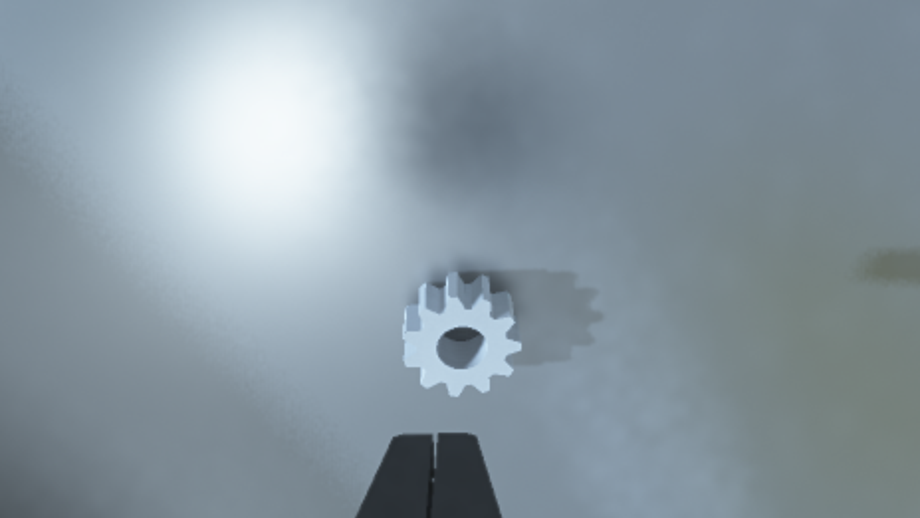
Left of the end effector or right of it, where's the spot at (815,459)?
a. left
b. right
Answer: b
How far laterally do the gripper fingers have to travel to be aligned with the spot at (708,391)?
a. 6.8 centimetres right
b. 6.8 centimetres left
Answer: a
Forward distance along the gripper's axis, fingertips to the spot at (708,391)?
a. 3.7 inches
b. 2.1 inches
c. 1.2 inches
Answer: b
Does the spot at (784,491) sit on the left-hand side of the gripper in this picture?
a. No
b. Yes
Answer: a
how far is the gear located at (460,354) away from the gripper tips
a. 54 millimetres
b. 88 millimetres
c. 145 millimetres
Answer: a
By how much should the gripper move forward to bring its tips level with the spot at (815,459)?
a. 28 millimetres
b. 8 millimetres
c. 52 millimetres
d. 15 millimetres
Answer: c
